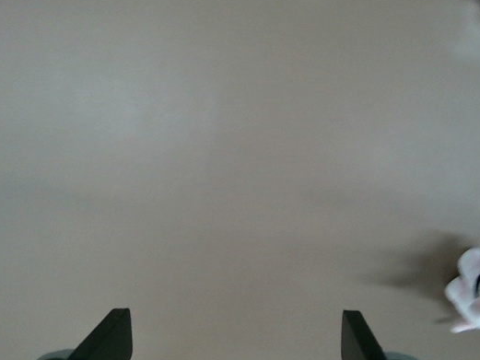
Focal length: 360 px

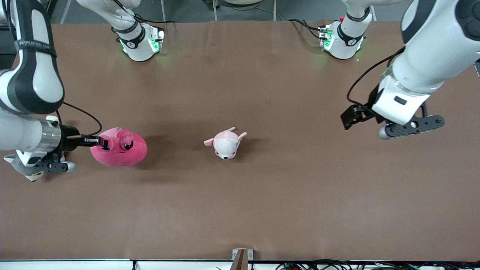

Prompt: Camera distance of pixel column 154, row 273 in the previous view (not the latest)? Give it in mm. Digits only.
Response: 603

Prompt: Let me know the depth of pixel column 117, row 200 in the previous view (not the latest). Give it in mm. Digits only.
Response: 596

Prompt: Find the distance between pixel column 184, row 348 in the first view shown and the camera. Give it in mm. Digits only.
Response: 610

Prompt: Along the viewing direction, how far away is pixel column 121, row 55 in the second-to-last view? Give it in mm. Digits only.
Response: 578

